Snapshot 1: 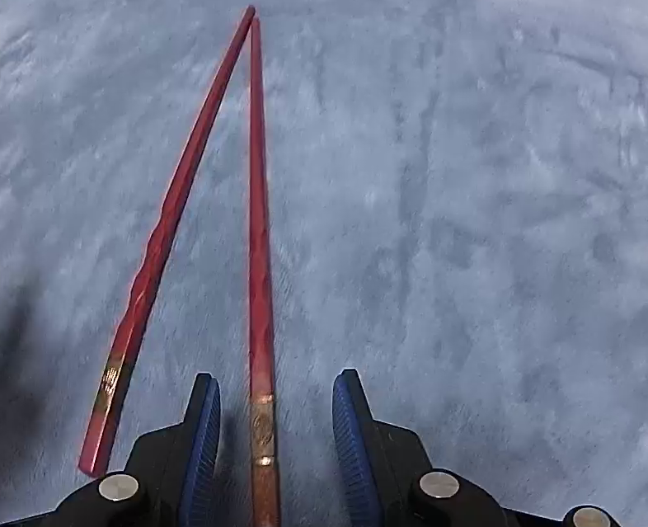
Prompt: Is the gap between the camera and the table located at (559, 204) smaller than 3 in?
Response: no

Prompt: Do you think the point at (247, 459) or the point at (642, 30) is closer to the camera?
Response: the point at (247, 459)

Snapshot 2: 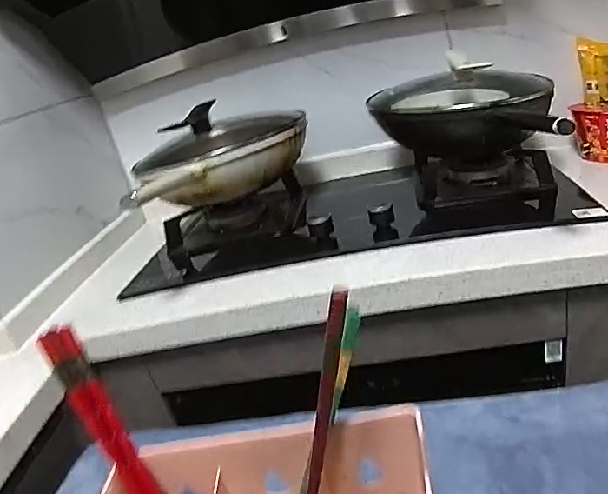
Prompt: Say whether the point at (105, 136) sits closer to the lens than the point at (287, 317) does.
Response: no

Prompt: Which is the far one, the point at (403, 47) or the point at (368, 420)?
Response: the point at (403, 47)

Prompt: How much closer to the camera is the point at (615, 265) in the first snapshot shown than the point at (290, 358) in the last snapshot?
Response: 21.7 in

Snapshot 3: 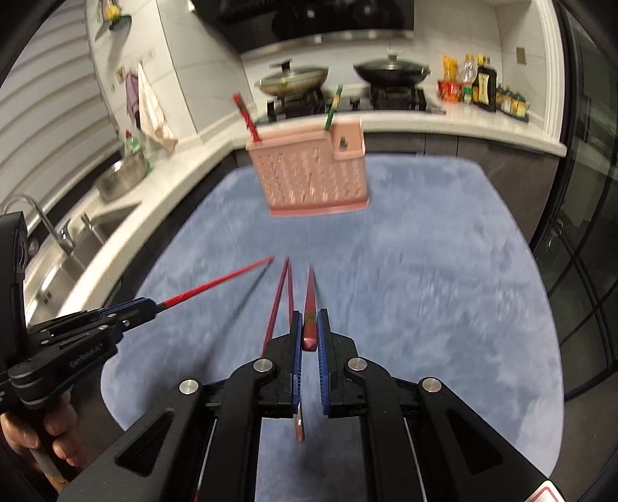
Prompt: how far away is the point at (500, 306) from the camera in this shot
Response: ~9.0 in

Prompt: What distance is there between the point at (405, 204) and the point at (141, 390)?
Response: ~20.8 in

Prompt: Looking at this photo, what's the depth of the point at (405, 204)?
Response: ~15.6 in

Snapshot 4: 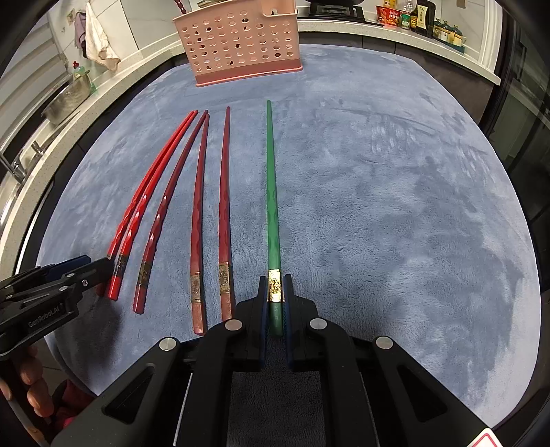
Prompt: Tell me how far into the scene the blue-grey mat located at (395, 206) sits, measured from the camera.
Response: ~5.4 in

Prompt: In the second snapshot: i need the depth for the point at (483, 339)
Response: ~26.3 in

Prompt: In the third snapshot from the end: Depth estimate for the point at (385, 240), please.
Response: ~29.9 in

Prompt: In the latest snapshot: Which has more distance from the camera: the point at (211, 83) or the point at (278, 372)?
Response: the point at (211, 83)

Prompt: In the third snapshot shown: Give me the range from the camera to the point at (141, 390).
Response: ~9.6 in

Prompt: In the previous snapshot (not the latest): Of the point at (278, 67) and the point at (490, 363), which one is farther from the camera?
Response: the point at (278, 67)

